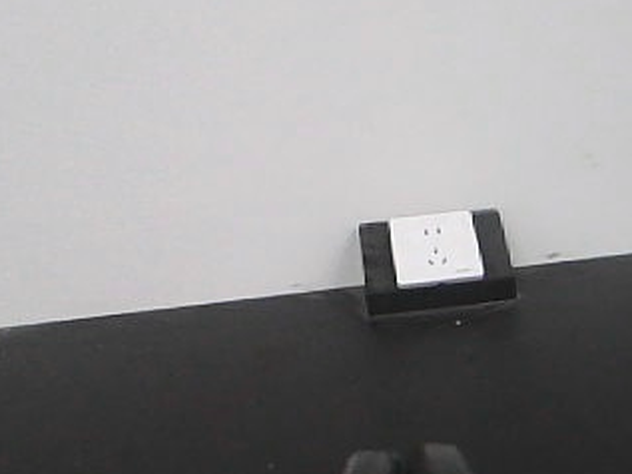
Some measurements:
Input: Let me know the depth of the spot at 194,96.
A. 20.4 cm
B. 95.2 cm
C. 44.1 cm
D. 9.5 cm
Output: B. 95.2 cm
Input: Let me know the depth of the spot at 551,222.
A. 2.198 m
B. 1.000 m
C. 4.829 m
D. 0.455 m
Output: B. 1.000 m
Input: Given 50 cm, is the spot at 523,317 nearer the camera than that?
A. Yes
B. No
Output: B. No
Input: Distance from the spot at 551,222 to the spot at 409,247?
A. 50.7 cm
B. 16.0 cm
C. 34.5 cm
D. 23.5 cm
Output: B. 16.0 cm
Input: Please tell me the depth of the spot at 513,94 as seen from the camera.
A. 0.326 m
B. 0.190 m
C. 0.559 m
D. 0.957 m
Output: D. 0.957 m
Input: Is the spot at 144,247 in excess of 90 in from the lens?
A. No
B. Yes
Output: A. No
